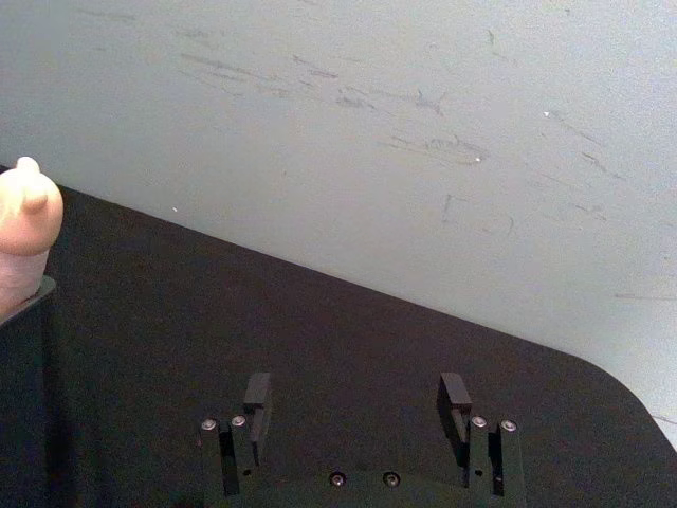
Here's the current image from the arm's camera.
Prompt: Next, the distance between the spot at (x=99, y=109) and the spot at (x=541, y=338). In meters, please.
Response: About 0.48 meters.

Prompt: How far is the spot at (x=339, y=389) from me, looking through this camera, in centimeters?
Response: About 30 centimeters.

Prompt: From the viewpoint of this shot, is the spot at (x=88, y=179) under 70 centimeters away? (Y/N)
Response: Y.

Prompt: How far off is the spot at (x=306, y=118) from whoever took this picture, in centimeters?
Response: About 36 centimeters.

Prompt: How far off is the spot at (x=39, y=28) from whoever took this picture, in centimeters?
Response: About 36 centimeters.

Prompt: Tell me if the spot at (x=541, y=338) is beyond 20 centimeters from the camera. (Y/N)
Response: Y.

